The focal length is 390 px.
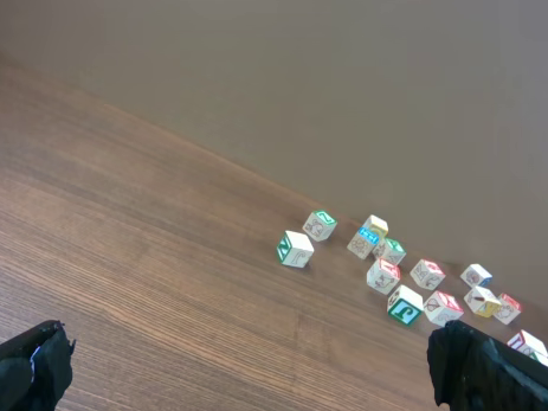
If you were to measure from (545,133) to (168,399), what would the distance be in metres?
0.60

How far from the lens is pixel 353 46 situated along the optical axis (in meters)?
0.54

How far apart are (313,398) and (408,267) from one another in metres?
0.34

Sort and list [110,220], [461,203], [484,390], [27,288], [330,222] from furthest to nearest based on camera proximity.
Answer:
1. [461,203]
2. [330,222]
3. [110,220]
4. [27,288]
5. [484,390]

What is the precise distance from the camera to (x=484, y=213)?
633 mm

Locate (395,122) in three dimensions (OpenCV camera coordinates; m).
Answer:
(0.181, -0.124, 0.581)

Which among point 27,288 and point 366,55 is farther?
point 366,55

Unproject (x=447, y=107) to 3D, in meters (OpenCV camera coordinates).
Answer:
(0.251, -0.142, 0.564)

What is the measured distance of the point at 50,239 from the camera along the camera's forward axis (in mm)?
319

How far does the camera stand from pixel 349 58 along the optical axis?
1.796ft

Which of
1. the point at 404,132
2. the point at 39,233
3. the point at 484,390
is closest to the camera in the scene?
the point at 484,390

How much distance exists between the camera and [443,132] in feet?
1.90

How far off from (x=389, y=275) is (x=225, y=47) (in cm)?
39.0

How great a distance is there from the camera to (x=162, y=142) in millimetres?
569

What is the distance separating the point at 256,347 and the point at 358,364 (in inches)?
4.28

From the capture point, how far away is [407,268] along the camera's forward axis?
1.951 feet

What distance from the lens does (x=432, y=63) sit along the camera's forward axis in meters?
0.54

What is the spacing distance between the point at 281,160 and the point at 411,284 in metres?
0.27

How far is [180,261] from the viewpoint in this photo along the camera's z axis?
37.3 cm

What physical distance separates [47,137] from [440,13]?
52.2 cm

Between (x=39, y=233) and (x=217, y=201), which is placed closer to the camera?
(x=39, y=233)

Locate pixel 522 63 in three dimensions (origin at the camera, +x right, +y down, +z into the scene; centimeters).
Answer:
(33.5, -19.2, 52.9)

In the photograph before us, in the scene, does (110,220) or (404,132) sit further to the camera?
(404,132)
